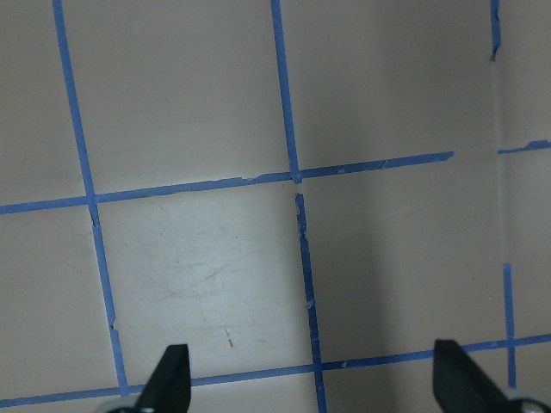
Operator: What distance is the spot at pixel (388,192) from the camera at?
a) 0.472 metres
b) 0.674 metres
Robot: a
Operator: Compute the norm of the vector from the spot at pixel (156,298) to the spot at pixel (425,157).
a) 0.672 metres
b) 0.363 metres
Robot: b
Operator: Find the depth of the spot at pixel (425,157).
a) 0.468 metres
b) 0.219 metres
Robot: a
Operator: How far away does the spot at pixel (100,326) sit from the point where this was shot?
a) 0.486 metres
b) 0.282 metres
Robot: a
